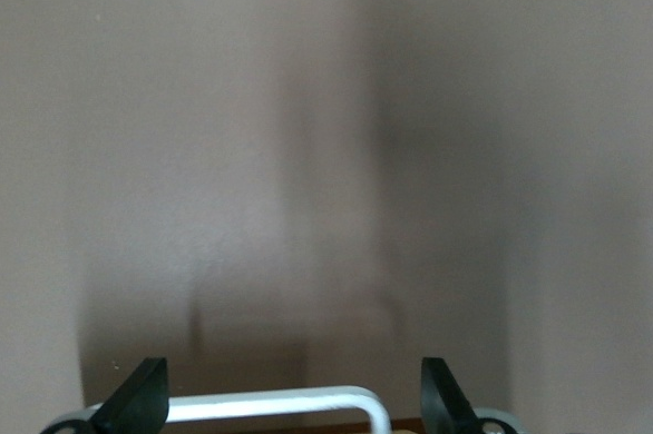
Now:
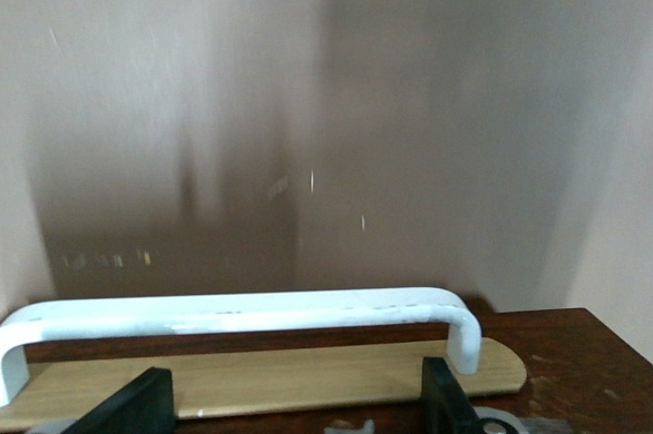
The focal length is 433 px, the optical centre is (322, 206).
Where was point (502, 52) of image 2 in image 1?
[429, 343]
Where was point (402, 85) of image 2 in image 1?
[358, 374]
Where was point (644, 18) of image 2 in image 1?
[532, 307]
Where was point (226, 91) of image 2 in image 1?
[230, 393]
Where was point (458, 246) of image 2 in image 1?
out of view
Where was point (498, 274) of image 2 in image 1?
out of view
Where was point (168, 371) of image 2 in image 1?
on the gripper
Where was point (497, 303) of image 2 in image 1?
out of view
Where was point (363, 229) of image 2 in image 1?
out of view
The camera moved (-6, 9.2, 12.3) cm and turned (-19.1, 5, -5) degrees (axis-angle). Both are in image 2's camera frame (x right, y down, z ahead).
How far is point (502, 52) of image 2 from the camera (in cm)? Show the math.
Same point in image 1: (429, 343)
Lens distortion: small
With the camera's turn undone = (429, 343) rotated by (19.1, -5, 5) degrees = (380, 200)
Parallax in y = 200 - 52 = 148 px
Pixels from centre = 200 - 206 = -6 px
Depth = (focal length * move down - pixels from centre * move ahead) / parallax = (433 * 9.2 - (-6) * 12.3) / 148 = (3983.6 - (-73.8)) / 148 = 4057.4 / 148 = 27.4 cm
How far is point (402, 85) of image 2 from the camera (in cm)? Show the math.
Same point in image 1: (358, 374)
Lens distortion: small
With the camera's turn undone = (358, 374) rotated by (19.1, -5, 5) degrees = (311, 223)
Parallax in y = 223 - 85 = 138 px
Pixels from centre = 223 - 206 = 17 px
Depth = (focal length * move down - pixels from centre * move ahead) / parallax = (433 * 9.2 - 17 * 12.3) / 138 = (3983.6 - 209.1) / 138 = 3774.5 / 138 = 27.4 cm
